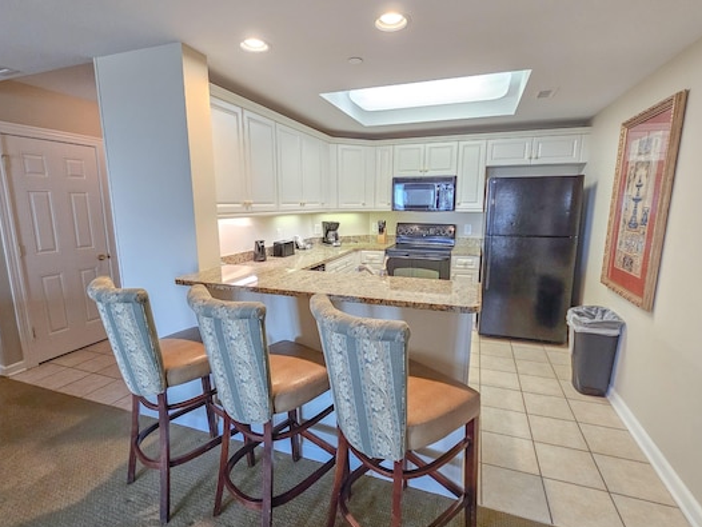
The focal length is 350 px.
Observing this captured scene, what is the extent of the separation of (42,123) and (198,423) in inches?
115

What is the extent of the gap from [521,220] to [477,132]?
129 cm

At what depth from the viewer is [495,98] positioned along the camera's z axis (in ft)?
11.1

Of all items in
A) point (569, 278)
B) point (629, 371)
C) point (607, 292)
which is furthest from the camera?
point (569, 278)

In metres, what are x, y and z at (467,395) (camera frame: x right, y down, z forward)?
(0.45, 0.50, 1.35)

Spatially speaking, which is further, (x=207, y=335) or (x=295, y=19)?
(x=295, y=19)

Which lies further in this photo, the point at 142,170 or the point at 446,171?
the point at 446,171

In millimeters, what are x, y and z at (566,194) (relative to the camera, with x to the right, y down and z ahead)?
(1982, -643, 3203)

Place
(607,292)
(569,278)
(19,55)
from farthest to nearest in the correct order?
(569,278) > (607,292) > (19,55)

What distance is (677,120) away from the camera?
1921 millimetres

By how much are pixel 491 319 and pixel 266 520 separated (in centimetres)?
287

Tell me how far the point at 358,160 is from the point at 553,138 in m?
2.10

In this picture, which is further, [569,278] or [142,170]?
[569,278]

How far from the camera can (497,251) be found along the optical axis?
345cm

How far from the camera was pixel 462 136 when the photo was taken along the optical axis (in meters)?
3.88

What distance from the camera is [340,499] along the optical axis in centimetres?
144

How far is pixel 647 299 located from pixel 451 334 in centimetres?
141

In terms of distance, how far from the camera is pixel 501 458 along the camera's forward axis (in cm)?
203

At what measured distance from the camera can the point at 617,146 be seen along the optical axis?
9.20ft

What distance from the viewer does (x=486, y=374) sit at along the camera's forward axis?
2.97m

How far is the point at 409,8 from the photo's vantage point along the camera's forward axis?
152 centimetres

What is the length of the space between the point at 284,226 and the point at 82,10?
7.97ft

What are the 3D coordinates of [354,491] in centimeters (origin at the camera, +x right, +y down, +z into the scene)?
(2, 116, 180)
